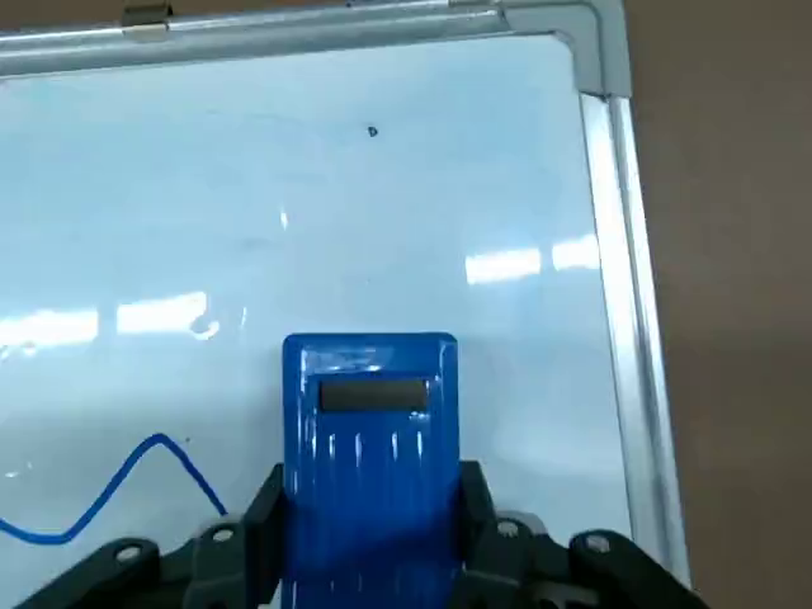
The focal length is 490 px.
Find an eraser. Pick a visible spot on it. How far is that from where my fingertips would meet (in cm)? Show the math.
Where the fingertips would meet: pixel (380, 478), depth ≈ 15.6 cm
Eraser: pixel (369, 444), depth ≈ 13.0 cm
Ahead = object depth − fingertip depth = 13.0 − 15.6 = -2.6 cm
Right of the fingertips ≈ -0.1 cm
Down from the fingertips ≈ -1.8 cm
Total distance = √(ahead² + right² + down²) = √((-2.6)² + (-0.1)² + (-1.8)²) = 3.2 cm
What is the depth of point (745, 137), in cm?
18.8
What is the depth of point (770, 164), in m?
0.187
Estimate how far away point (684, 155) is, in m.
0.187
